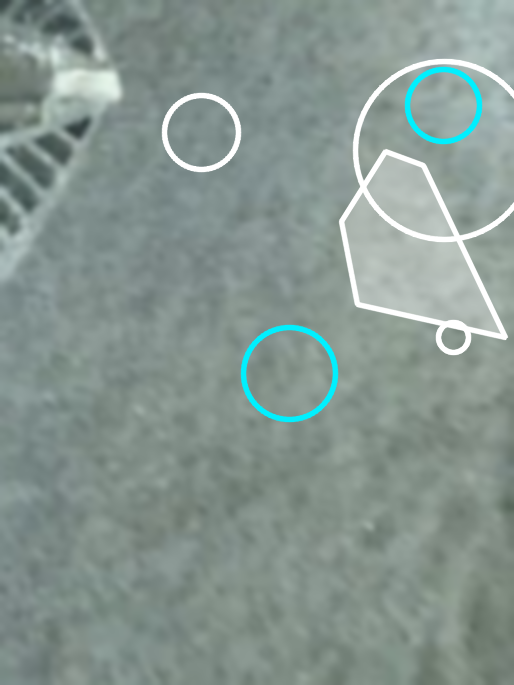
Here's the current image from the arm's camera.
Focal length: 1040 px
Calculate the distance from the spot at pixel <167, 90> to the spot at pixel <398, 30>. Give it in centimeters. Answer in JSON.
{"value_cm": 3.4}
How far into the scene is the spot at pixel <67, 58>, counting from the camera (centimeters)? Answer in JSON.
{"value_cm": 12.1}
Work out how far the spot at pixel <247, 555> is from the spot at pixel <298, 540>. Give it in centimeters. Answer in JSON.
{"value_cm": 0.8}
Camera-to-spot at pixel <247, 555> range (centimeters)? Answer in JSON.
{"value_cm": 16.3}
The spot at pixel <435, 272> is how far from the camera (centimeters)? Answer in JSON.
{"value_cm": 15.6}
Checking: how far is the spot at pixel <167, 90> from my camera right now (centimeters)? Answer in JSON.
{"value_cm": 14.3}
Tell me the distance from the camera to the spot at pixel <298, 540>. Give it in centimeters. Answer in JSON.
{"value_cm": 16.4}
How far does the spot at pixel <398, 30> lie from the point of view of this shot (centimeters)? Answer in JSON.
{"value_cm": 14.4}
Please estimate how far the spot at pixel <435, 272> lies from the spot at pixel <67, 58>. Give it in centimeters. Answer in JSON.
{"value_cm": 6.5}
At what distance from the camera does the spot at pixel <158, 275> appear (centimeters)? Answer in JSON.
{"value_cm": 15.0}
